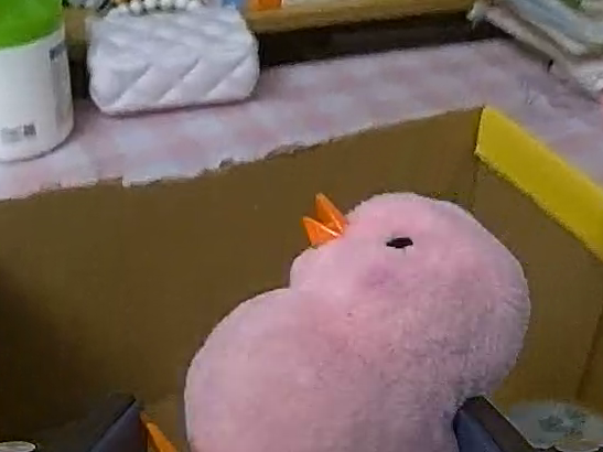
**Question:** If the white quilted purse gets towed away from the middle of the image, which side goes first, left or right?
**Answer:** left

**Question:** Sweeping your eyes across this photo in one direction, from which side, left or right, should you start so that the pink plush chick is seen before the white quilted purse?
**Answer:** right

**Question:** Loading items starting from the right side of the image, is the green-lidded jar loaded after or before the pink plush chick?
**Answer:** after

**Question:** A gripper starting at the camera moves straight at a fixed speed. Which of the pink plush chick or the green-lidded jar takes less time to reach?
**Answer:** the pink plush chick

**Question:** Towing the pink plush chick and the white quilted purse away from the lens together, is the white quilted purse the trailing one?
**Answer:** no

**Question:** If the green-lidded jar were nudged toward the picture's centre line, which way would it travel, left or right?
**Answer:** right

